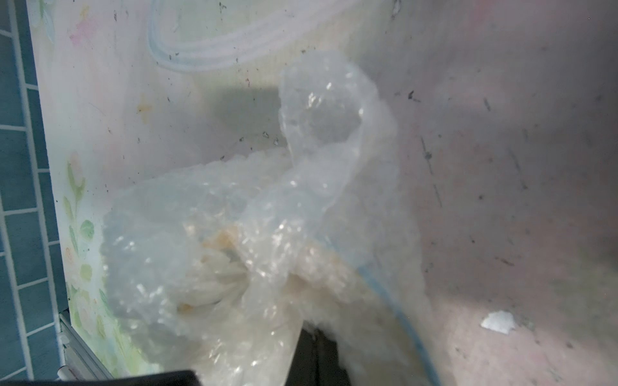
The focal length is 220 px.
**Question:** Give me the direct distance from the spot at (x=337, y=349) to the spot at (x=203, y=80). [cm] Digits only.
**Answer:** 17.5

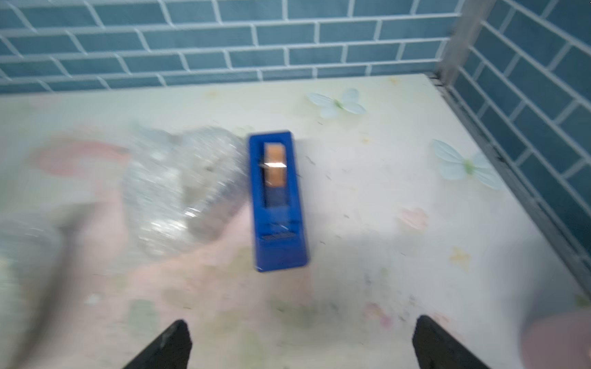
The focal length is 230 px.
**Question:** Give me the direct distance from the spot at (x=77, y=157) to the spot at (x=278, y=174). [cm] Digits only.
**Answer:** 36.7

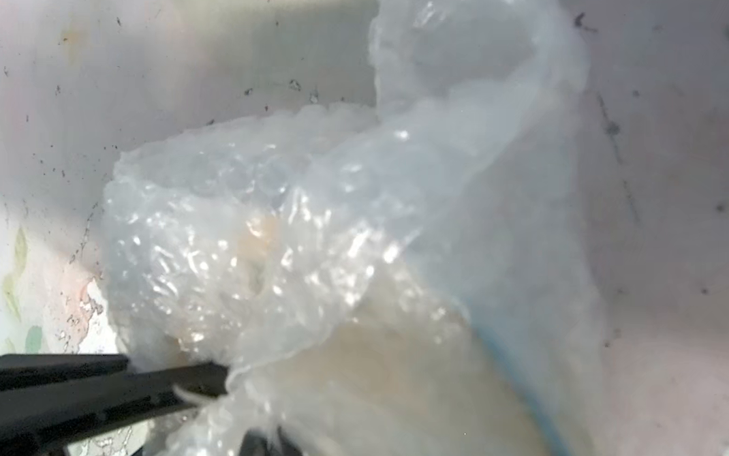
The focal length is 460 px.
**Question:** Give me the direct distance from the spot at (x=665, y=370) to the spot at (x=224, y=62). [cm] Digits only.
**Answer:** 16.0

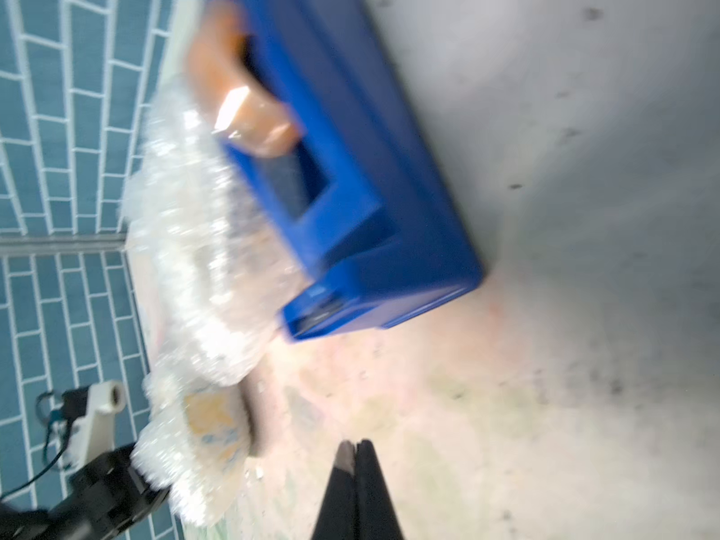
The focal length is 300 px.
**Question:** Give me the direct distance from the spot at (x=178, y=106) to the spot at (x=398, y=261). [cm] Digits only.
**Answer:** 15.1

